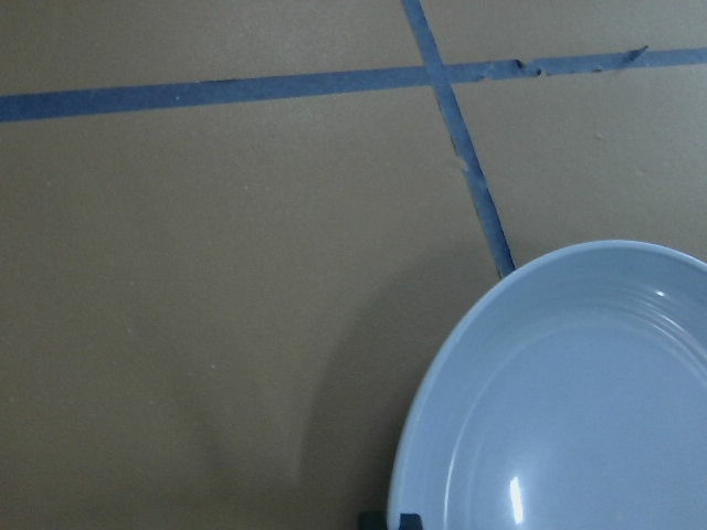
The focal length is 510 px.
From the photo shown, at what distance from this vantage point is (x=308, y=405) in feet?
0.565

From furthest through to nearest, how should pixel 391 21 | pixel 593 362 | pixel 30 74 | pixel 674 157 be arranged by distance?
pixel 674 157 > pixel 391 21 > pixel 593 362 > pixel 30 74

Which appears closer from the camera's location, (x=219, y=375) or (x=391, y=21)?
(x=219, y=375)

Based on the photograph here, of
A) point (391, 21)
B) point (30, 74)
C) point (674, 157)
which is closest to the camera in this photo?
point (30, 74)

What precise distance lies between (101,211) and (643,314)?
0.685ft

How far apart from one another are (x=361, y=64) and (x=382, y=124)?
0.028m

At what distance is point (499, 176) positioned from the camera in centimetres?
22.4

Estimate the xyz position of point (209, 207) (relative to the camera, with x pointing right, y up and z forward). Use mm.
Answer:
(-50, 21, 179)

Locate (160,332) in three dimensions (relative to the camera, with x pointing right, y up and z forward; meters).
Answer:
(-0.062, -0.021, 0.164)

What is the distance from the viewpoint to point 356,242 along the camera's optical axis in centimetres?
19.4

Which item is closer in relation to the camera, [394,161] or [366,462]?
[366,462]

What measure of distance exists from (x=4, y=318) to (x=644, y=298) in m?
0.227

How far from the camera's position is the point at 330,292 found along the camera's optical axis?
0.185m

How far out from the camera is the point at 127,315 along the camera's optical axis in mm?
162

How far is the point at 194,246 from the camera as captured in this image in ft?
0.571

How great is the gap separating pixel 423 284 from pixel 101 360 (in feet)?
0.374

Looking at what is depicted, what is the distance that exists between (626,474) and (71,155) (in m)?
0.234

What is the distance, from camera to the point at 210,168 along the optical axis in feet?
0.600

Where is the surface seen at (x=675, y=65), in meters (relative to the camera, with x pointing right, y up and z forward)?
(0.180, 0.113, 0.286)

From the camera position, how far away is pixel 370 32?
8.76 inches

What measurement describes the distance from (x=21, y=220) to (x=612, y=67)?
0.908ft

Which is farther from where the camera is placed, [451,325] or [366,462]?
[451,325]

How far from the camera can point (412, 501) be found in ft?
0.549
